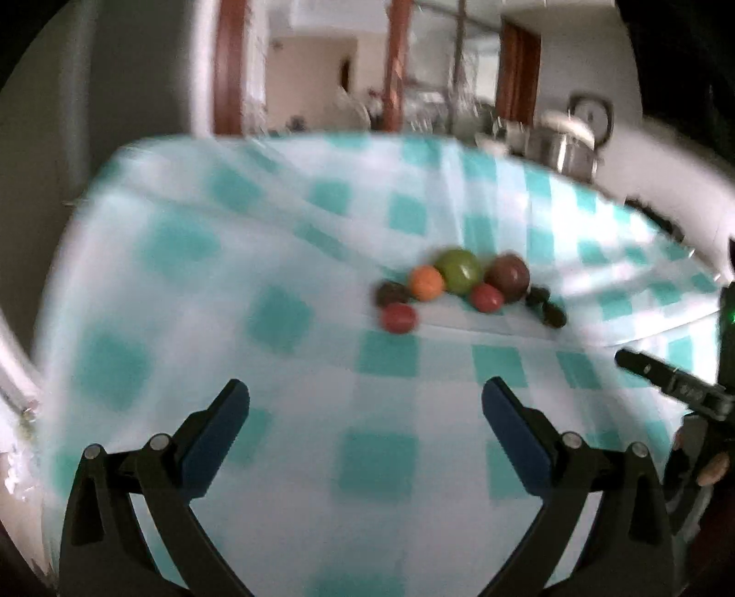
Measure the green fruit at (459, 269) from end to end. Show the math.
Actual size ≈ 5.7 cm
Opposite edges: (449, 248), (470, 291)
Size in pixels = √((470 - 449)² + (291 - 248)²) = 48 px
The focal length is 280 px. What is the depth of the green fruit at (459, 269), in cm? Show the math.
Distance from the camera = focal length · actual size / size in pixels = 280 · 5.7 / 48 = 33.2 cm
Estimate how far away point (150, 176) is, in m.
0.195
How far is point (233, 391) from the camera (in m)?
0.093
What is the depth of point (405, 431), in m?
0.194
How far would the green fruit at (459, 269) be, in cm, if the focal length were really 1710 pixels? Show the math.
Distance from the camera = focal length · actual size / size in pixels = 1710 · 5.7 / 48 = 203.1 cm
